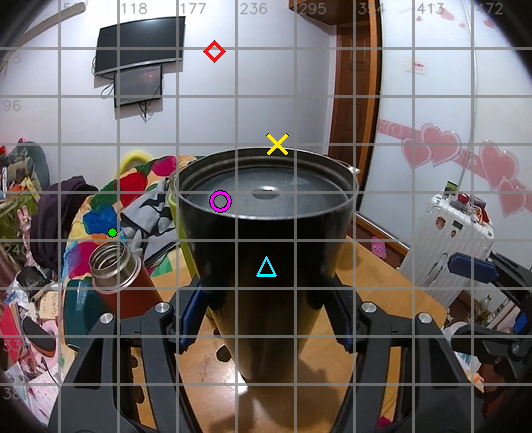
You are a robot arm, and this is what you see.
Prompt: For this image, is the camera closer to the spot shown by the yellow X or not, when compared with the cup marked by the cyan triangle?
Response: No.

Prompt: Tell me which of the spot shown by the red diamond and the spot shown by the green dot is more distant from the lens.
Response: The spot shown by the red diamond.

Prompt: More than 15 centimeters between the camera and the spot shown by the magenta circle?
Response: No.

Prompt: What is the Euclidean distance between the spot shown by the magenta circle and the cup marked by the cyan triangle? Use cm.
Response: 4 centimeters.

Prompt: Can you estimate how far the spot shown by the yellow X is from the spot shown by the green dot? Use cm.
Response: 188 centimeters.

